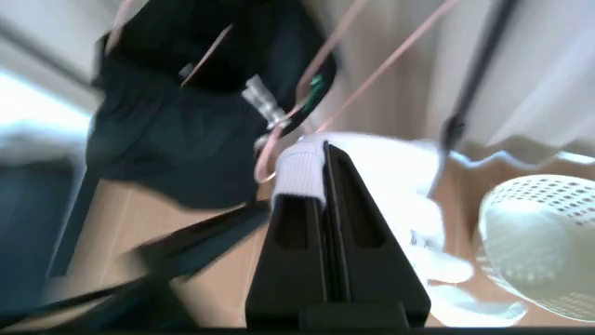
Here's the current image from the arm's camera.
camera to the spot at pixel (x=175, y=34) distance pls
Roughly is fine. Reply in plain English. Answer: The camera is 46 centimeters from the spot at pixel (x=175, y=34).
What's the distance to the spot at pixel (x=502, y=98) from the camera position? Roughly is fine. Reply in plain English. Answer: Roughly 83 centimeters.
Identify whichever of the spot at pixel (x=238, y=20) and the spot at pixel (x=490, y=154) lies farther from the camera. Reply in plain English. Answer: The spot at pixel (x=490, y=154) is more distant.
